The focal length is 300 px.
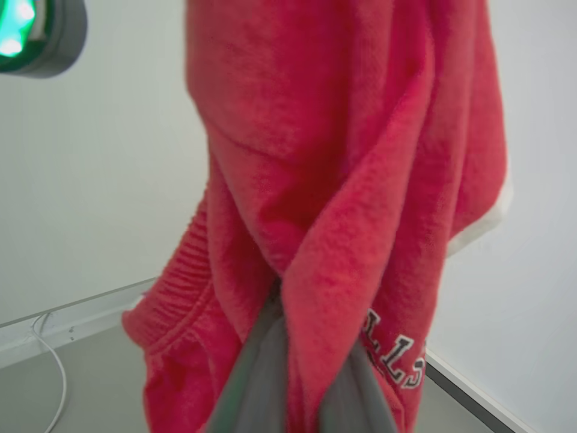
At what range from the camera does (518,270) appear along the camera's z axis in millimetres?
427

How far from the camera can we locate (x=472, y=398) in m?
0.480

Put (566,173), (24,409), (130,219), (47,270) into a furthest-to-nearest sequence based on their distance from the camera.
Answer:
(130,219) > (47,270) > (24,409) > (566,173)

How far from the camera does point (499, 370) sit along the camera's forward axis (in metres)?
0.461

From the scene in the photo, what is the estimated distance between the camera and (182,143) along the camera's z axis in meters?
0.683

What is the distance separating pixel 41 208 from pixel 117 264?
0.583ft

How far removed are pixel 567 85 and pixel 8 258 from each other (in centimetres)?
89.1

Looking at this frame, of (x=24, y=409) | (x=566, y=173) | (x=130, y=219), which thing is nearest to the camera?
(x=566, y=173)

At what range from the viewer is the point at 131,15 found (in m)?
0.506

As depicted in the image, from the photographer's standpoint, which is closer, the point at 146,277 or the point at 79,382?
the point at 79,382

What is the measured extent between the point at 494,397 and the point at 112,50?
903 millimetres

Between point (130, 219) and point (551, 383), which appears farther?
point (130, 219)

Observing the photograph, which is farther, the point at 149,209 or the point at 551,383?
the point at 149,209

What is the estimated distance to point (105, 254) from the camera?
2.047 feet

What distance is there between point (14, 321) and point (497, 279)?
842 millimetres

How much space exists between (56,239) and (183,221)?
0.251m

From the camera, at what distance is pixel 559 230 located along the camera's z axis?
0.382 meters

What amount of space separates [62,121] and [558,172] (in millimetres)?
769

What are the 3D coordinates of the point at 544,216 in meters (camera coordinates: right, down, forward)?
(0.372, -0.002, 0.393)

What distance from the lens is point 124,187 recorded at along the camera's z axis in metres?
0.638

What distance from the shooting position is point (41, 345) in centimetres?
52.1

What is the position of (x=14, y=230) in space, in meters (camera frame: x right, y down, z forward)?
(-0.464, 0.023, 0.506)

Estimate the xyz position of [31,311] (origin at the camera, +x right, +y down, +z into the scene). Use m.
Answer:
(-0.467, 0.172, 0.532)
